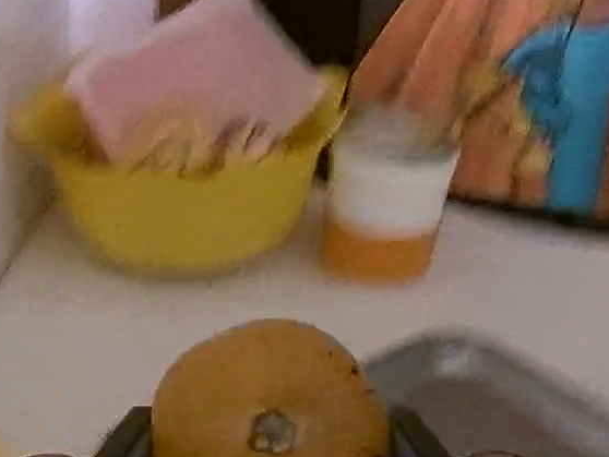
Query: Does a rightward nudge carry the yellow bowl at (x=157, y=224) toward the centre or away from the centre of the image?
[A] away from the centre [B] toward the centre
Result: B
Query: If the yellow bowl at (x=157, y=224) were pushed a little toward the left edge of the frame, would it get farther from the centre?
[A] no [B] yes
Result: B
